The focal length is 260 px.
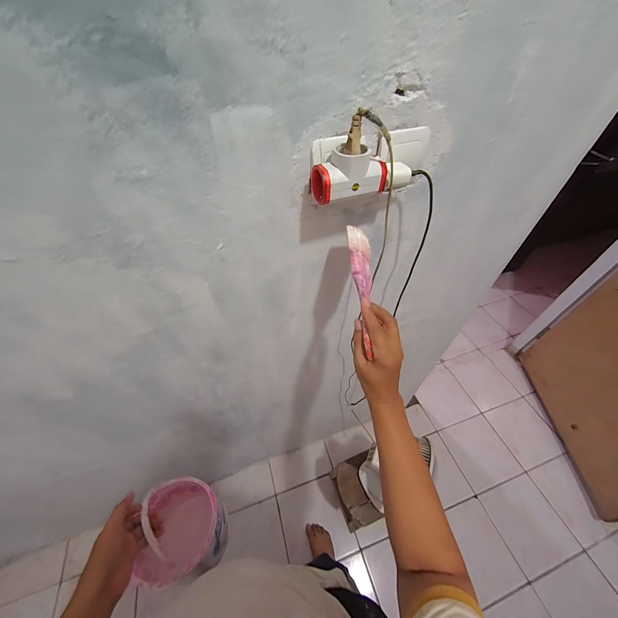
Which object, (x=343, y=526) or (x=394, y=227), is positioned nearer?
(x=394, y=227)

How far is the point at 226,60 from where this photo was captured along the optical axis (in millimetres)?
253

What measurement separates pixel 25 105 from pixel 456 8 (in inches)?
17.54

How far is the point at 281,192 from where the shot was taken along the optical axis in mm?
365

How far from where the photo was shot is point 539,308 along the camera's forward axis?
194.1 cm

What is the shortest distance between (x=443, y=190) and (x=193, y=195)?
16.40 inches

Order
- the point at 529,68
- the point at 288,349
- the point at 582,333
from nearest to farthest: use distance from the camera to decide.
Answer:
the point at 529,68
the point at 288,349
the point at 582,333

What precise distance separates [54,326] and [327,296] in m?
0.468

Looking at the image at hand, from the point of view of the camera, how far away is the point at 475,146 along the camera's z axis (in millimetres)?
427

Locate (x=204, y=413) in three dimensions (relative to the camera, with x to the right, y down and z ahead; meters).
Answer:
(-0.306, 0.306, 0.761)

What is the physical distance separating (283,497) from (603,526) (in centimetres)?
145.0

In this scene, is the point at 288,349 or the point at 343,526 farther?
the point at 343,526

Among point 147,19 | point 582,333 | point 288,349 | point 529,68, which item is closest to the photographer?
point 147,19

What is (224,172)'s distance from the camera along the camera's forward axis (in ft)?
1.066

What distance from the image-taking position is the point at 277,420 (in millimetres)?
1027

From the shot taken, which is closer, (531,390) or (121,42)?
(121,42)

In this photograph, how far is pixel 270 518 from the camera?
1.209 m

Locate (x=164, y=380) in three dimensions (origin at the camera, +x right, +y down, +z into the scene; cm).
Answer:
(-33.6, 16.5, 60.1)

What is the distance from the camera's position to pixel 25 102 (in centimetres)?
23.2

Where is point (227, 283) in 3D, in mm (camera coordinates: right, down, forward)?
(-140, -43, 447)

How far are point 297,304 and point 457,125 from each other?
1.303ft

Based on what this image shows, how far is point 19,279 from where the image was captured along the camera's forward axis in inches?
13.14

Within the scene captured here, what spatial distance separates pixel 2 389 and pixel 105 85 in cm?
55.4
